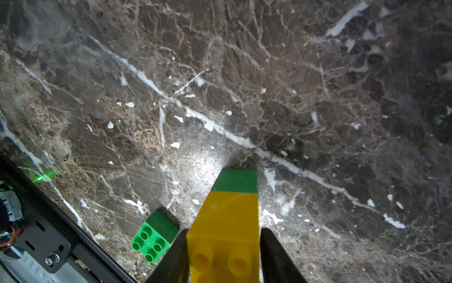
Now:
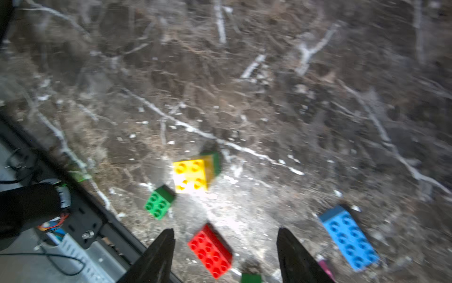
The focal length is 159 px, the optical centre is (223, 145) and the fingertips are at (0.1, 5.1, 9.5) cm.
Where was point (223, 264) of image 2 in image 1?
out of view
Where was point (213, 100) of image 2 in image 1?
[260, 76]
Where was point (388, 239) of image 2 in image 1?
out of view
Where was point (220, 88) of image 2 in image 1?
[275, 53]
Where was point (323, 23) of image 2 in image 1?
out of view
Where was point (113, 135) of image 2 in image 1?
[79, 121]
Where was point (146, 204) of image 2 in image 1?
[134, 239]
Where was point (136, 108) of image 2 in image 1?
[115, 78]
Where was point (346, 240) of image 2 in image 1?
out of view
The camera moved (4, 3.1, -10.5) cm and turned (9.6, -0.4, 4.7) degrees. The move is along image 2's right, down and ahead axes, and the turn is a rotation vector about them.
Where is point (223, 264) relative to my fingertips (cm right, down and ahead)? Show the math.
Match in image 1: out of view, so can't triangulate
Estimated depth: about 22.8 cm
Right of the camera: about -0.1 cm
Down from the camera: about 15.8 cm
From the fingertips = (right, down, depth) - fingertips = (-0.1, 15.8, 22.8) - (0.1, 5.1, 9.5) = (-0.2, 10.7, 13.3) cm
Would closing now pinch that exact spot? no
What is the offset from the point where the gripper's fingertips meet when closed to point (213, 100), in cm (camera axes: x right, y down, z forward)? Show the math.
Match in image 1: (260, 76)
Lens distortion: small
With the camera's turn undone = (260, 76) rotated by (-9.6, 0.4, -4.7) degrees = (255, 103)
Shift in x = 255 - 213 = 42 px
Pixels from centre = 255 - 223 = 32 px
Depth = (focal length * move right - pixels from centre * move ahead) / shift = (159 * 4 - 32 * (-10.5)) / 42 = (636 - (-336)) / 42 = 972 / 42 = 23.1 cm
Right of the camera: about -1.5 cm
Down from the camera: about -6.1 cm
From the fingertips = (right, down, depth) - fingertips = (-1.5, -6.1, 23.1) - (0.1, 5.1, 9.5) = (-1.6, -11.2, 13.6) cm
Would closing now pinch that exact spot? no
